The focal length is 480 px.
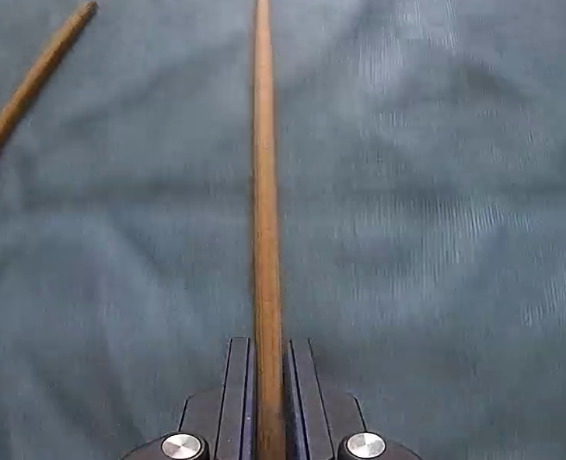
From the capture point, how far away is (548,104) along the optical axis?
6.43 inches

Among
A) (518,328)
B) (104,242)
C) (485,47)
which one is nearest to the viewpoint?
(518,328)

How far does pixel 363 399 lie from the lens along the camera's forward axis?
0.124 m

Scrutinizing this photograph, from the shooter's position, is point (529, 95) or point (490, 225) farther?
point (529, 95)

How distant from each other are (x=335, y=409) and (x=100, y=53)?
0.185m

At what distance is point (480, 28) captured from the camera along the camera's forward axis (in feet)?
0.605

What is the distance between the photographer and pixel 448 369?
0.411 ft

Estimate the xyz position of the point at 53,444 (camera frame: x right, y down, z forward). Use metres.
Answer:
(-0.070, 0.066, 0.124)

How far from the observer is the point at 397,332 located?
0.132 metres

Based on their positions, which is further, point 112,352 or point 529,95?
point 529,95

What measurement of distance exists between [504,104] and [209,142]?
0.112 metres

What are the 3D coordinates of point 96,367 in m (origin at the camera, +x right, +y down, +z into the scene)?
(-0.057, 0.042, 0.135)

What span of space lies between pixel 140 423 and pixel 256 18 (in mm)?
169

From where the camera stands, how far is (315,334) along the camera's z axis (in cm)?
13.4

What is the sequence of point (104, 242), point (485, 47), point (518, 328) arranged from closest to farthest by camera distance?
point (518, 328) → point (104, 242) → point (485, 47)

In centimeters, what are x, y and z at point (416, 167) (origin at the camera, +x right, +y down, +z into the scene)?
(4.5, -2.1, 15.6)

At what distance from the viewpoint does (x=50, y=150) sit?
17.6 cm

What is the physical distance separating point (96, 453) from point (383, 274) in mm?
101

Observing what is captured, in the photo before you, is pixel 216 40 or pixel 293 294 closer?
pixel 293 294

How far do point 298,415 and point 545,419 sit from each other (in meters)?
0.077

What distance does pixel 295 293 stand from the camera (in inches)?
5.51

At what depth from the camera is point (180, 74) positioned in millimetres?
186

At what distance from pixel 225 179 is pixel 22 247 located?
8.0cm
